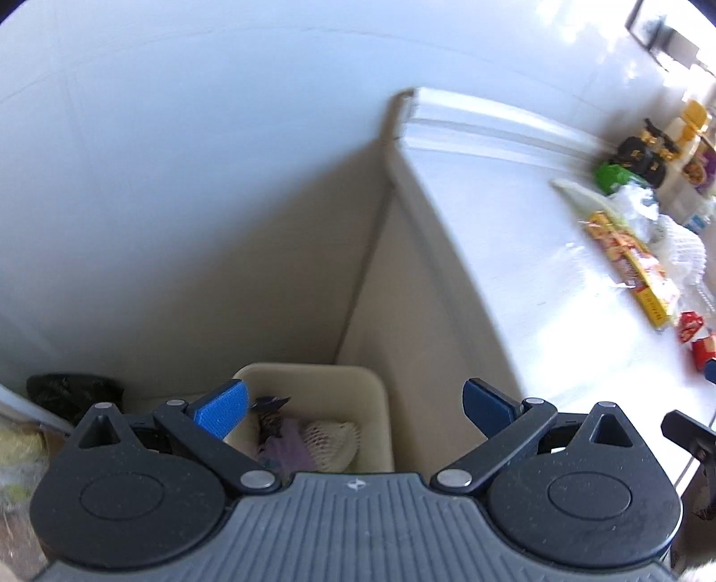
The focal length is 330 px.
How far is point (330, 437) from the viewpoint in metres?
0.532

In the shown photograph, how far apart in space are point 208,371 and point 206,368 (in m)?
0.019

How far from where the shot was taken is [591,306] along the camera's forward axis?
249 millimetres

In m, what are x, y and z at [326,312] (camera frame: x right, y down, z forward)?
(-0.055, 0.016, 0.618)

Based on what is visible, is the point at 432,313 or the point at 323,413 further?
the point at 323,413

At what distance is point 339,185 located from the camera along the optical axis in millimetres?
368

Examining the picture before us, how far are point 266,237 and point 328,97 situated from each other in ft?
0.645

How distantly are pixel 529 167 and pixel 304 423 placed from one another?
546mm

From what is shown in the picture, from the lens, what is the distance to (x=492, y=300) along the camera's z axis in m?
0.225

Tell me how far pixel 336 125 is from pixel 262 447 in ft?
1.695

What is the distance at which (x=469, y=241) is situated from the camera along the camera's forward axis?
0.831 feet

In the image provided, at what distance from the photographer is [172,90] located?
21.1 centimetres

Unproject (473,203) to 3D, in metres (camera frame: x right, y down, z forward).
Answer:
(0.107, -0.092, 0.282)

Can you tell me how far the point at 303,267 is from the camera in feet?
1.588

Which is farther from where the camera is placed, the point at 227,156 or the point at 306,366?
the point at 306,366

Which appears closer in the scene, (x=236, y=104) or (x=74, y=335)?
(x=236, y=104)

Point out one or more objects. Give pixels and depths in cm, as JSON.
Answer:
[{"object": "bin", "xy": [313, 380], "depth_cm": 48.7}]

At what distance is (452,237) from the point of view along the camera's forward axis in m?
0.253
